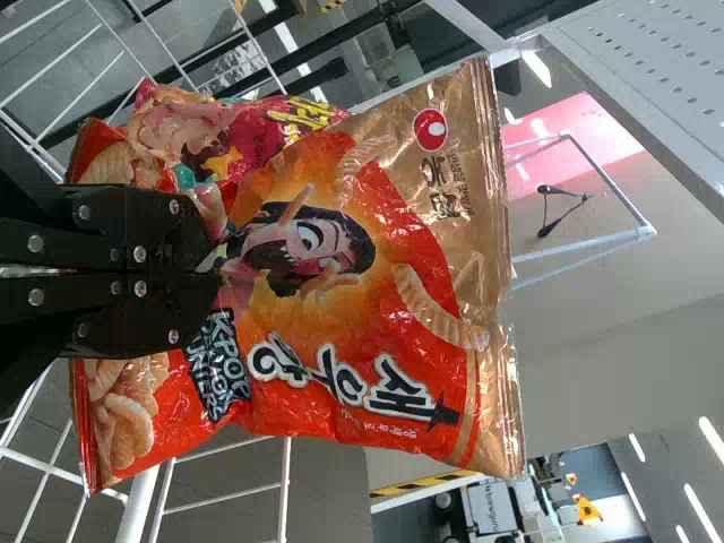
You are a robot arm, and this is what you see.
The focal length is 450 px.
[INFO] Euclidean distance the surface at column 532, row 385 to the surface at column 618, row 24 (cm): 124.2
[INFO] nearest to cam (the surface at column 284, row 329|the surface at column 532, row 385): surface at column 284, row 329
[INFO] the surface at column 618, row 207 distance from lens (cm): 148.9
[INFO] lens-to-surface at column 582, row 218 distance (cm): 152.4
